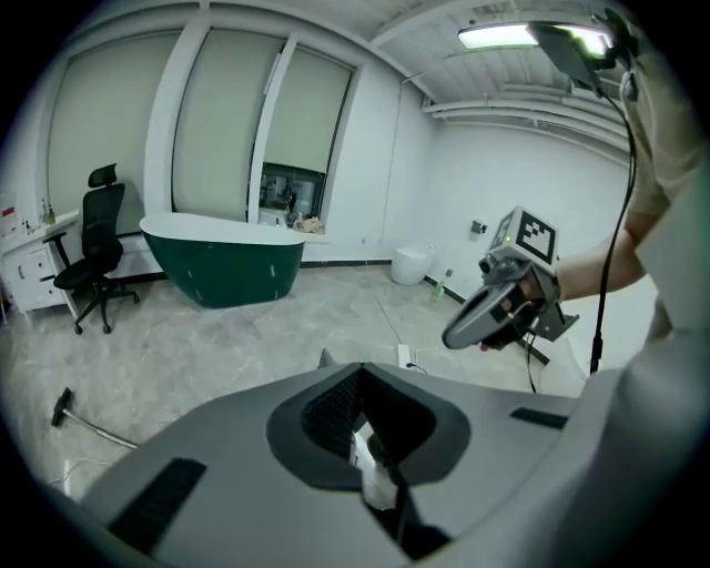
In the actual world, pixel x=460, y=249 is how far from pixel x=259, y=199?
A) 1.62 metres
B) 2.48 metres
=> B
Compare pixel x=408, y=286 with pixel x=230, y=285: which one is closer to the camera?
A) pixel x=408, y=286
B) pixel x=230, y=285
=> B
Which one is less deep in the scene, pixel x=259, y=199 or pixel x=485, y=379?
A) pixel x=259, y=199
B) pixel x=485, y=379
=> B
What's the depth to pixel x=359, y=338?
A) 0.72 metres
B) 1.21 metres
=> B
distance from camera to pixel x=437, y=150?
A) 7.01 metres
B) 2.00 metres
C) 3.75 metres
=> B
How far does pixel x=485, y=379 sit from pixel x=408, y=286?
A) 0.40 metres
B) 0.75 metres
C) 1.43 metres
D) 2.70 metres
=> C
